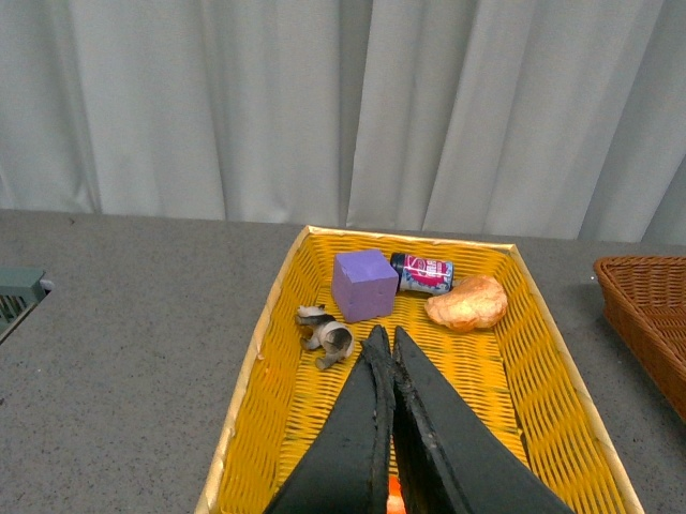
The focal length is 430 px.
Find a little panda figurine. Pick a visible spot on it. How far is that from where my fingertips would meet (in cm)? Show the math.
Where the fingertips would meet: pixel (385, 341), depth ≈ 10.2 cm
Little panda figurine: pixel (332, 334), depth ≈ 42.6 cm
Forward = object depth - fingertip depth = 42.6 - 10.2 = 32.4 cm
Right of the fingertips ≈ -2.0 cm
Down from the fingertips ≈ 5.2 cm
Total distance = sqrt(forward^2 + right^2 + down^2) = sqrt(32.4^2 + (-2.0)^2 + 5.2^2) = 32.9 cm
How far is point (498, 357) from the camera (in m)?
0.466
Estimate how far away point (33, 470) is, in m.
0.342
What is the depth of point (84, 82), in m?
0.583
